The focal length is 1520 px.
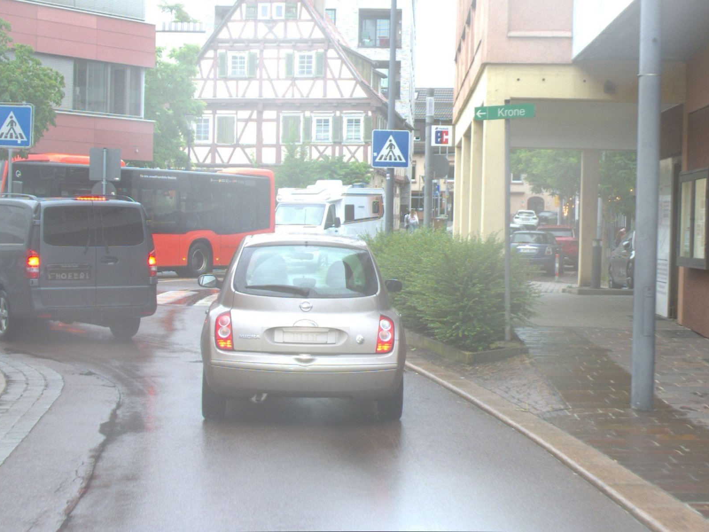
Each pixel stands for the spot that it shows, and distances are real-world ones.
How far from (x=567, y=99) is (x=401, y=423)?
364 inches

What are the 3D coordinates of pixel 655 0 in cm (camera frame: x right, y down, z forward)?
(286, -250, 1441)

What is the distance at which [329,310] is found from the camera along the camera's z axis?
38.8ft

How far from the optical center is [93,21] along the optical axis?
146 feet

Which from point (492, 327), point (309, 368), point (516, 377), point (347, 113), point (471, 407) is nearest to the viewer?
point (309, 368)

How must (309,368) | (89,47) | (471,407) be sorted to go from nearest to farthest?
(309,368)
(471,407)
(89,47)

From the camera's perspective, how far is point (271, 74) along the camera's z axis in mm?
70453

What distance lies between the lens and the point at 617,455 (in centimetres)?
1037

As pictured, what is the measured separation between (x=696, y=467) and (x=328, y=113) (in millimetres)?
60756

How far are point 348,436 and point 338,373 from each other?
19.4 inches

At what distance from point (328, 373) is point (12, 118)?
17768 mm

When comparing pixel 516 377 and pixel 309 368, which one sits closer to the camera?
pixel 309 368

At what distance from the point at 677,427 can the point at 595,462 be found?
1.62 meters

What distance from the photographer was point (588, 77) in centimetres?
2016

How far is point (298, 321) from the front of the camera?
11.8m

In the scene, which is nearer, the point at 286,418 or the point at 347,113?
the point at 286,418

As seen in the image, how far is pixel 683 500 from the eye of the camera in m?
8.70

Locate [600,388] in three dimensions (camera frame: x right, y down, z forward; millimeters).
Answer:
(2275, 1126, 14031)

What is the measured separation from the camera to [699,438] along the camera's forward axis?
11134 mm

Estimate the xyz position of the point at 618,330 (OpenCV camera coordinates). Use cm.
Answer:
(344, 83, 1974)

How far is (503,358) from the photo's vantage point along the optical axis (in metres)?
16.6

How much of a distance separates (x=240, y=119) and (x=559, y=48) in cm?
5173

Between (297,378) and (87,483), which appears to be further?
(297,378)
